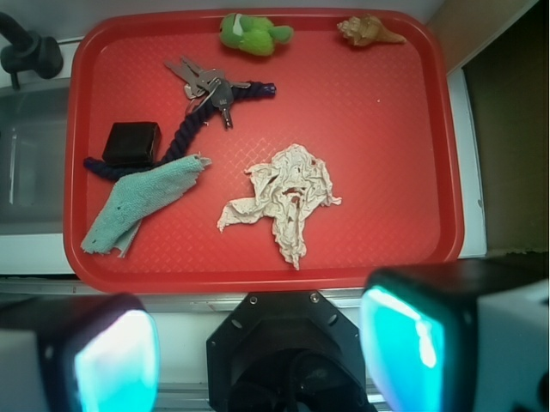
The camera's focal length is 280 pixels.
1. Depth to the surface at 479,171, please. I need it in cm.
34.3 centimetres
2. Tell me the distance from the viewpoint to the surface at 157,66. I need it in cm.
33.3 centimetres
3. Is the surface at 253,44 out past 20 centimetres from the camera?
Yes
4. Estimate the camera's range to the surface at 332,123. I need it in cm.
33.0 centimetres
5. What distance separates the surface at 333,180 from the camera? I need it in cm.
32.4 centimetres
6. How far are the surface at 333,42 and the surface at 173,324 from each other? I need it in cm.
38.5 centimetres
